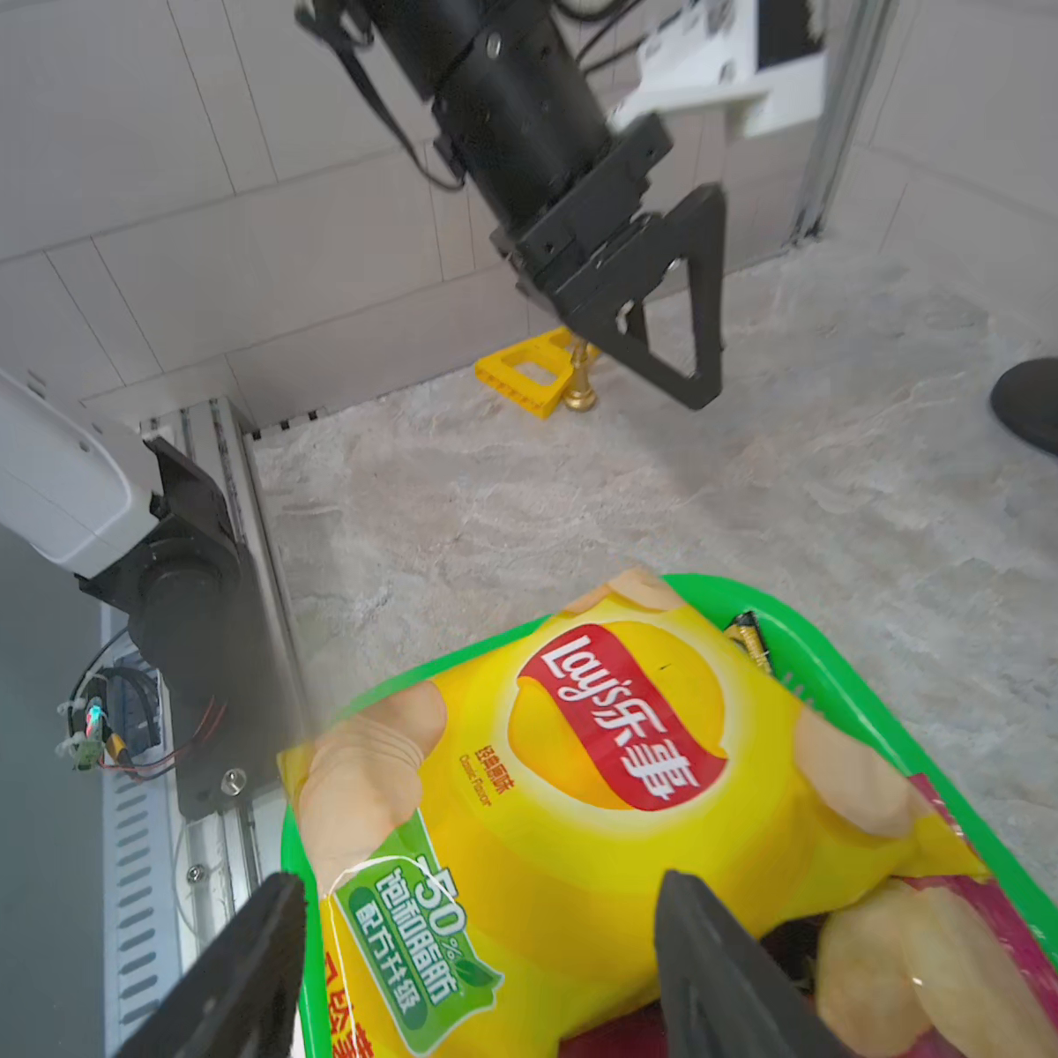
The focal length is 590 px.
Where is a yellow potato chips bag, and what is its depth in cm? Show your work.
Pixel: (502, 806)
Edges: (321, 926), (820, 716)
Size in pixels = √((820 − 321)² + (926 − 716)²) = 541 px
Physical size ≈ 17.7 cm
Distance from the camera = focal length × physical size ÷ size in pixels = 590 × 17.7 ÷ 541 = 19.3 cm
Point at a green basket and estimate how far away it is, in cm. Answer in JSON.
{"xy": [825, 681], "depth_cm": 27.7}
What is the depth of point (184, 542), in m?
0.32
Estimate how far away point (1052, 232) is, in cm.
51.8
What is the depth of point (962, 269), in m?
0.59
